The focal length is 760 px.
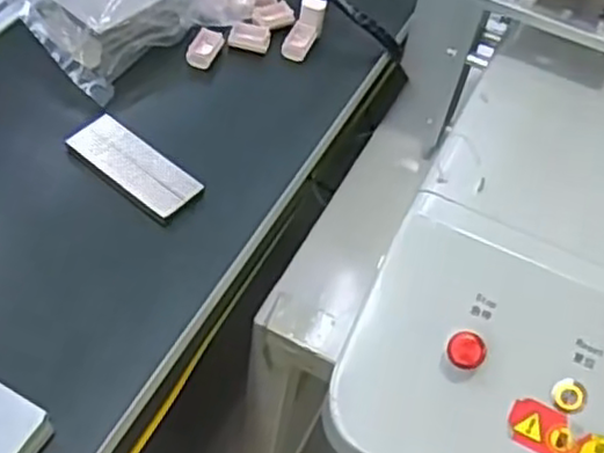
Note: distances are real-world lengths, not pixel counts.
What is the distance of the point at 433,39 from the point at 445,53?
2.2 centimetres

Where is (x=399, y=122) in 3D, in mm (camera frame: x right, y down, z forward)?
(96, -103, 757)

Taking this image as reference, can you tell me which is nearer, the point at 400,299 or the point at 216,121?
the point at 400,299

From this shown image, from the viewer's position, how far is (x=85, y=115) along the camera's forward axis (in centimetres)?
61.1

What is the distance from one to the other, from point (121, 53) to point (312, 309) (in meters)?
0.277

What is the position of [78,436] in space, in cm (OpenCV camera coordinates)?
(-13.5, 12.6, 45.2)

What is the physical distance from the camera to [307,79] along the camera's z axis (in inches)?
26.66

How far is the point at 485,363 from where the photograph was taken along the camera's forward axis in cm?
51.1

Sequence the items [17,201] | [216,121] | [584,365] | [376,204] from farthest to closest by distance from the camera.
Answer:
[376,204] → [216,121] → [17,201] → [584,365]

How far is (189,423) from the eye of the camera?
1138 mm

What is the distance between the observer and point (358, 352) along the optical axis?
0.526 m

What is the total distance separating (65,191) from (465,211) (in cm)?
29.8

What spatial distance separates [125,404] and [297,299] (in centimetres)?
22.7

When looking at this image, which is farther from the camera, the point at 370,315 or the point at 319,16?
the point at 319,16

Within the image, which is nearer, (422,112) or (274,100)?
(274,100)

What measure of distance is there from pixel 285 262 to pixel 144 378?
0.232m

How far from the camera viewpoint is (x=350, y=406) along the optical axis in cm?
52.4

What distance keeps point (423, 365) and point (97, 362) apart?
0.215 m

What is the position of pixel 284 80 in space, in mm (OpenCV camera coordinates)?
(-16, -130, 676)

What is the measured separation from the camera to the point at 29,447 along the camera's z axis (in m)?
0.435

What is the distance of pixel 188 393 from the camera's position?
3.708ft

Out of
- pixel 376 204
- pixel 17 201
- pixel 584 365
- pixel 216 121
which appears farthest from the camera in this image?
pixel 376 204

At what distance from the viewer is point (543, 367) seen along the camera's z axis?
1.661 ft
